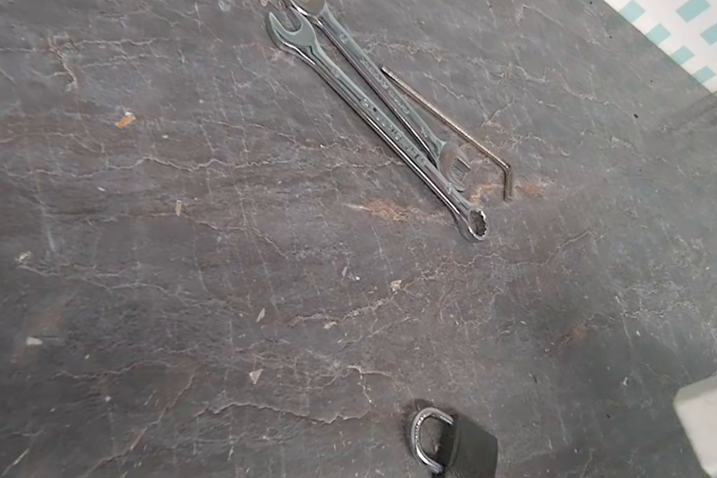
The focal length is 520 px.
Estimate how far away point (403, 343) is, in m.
0.265
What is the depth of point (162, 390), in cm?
19.1
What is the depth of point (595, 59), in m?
0.506
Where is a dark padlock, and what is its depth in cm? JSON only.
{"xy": [462, 465], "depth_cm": 25.2}
